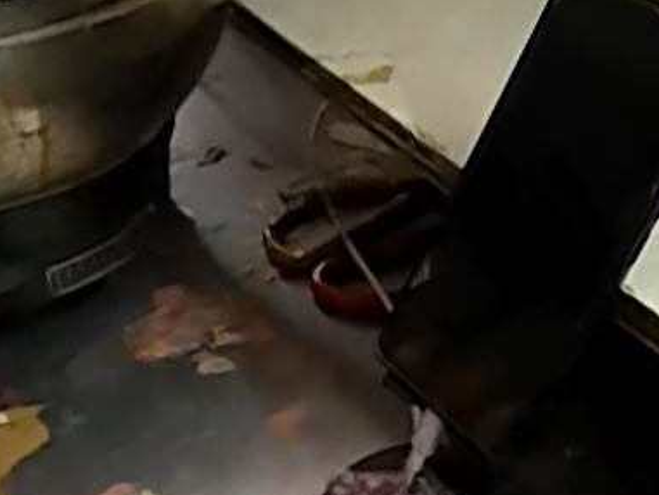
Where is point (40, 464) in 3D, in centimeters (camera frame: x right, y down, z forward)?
(-12.1, 9.1, 49.5)

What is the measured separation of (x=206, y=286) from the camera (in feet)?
1.937

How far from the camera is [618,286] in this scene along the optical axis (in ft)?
1.215

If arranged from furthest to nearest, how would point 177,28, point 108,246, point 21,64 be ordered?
point 108,246
point 177,28
point 21,64

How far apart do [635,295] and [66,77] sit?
0.227 m

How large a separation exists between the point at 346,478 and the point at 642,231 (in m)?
0.177

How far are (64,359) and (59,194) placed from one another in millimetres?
84

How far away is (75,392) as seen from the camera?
20.82 inches

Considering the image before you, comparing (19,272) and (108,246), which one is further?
(108,246)

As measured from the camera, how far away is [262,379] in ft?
1.734

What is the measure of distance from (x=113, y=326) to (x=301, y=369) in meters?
0.099

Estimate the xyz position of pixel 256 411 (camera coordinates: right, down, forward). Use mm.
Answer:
(-32, 72, 512)

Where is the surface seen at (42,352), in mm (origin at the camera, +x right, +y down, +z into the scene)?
(-133, 49, 547)

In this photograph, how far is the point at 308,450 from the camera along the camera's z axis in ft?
1.609

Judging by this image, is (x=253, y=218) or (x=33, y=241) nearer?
(x=33, y=241)

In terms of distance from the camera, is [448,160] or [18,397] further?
[18,397]

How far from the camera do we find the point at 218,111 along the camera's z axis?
0.716 meters

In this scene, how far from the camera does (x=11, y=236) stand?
504 mm

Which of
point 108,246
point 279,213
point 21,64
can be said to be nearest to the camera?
point 21,64

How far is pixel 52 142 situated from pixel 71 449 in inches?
5.18

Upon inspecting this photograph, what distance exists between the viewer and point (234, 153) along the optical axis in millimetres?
684

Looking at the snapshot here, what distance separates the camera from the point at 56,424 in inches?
20.14

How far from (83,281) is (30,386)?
0.065m
